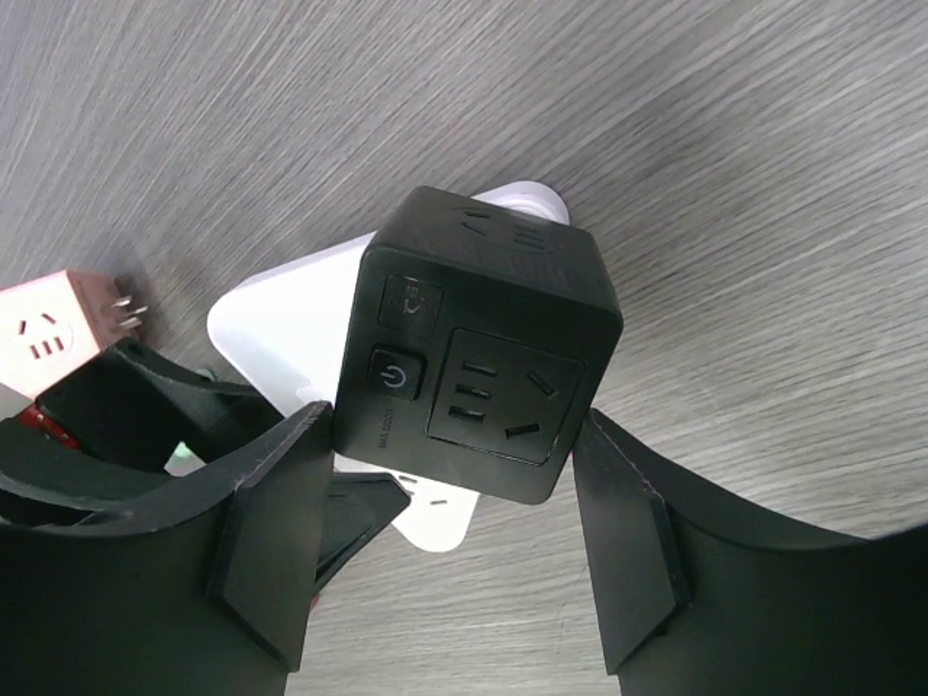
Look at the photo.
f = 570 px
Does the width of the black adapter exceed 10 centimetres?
no
